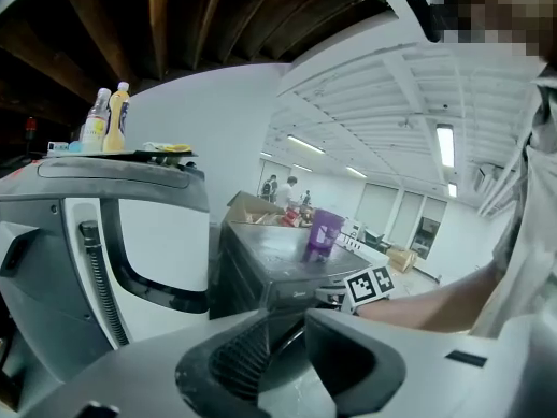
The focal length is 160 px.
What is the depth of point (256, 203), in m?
1.43
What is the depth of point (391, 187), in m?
4.56
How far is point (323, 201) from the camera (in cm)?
505.3
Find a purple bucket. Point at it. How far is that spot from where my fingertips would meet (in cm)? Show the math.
Where the fingertips would meet: at (297, 303), depth ≈ 11.0 cm
Purple bucket: at (326, 227), depth ≈ 78.3 cm
Ahead = object depth - fingertip depth = 78.3 - 11.0 = 67.3 cm
Right of the fingertips ≈ 18.8 cm
Down from the fingertips ≈ -6.3 cm
Distance = sqrt(ahead^2 + right^2 + down^2) = sqrt(67.3^2 + 18.8^2 + (-6.3)^2) = 70.2 cm
